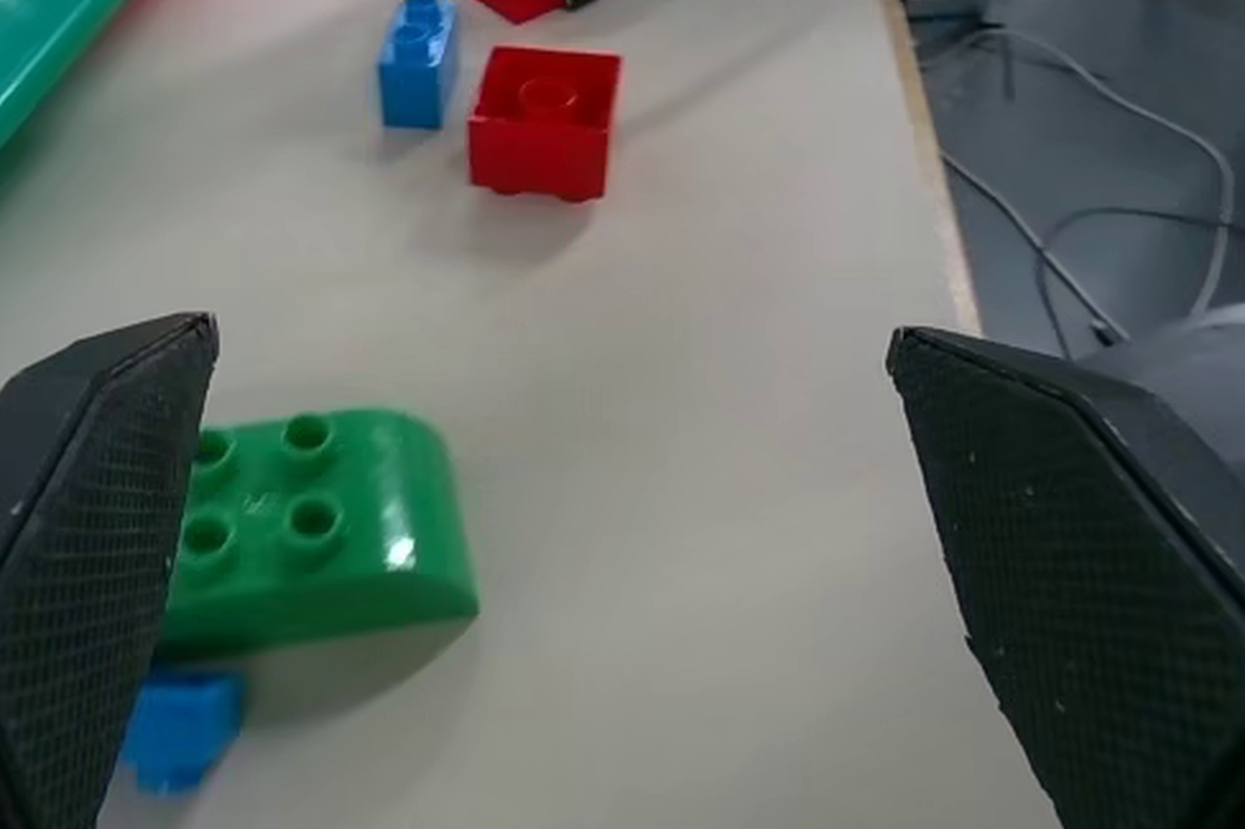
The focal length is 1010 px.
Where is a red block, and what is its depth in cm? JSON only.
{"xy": [544, 110], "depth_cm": 23.1}
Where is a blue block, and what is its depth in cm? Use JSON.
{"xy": [419, 57], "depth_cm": 24.5}
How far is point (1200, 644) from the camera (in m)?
0.06
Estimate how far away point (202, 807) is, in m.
0.14
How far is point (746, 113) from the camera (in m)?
0.25
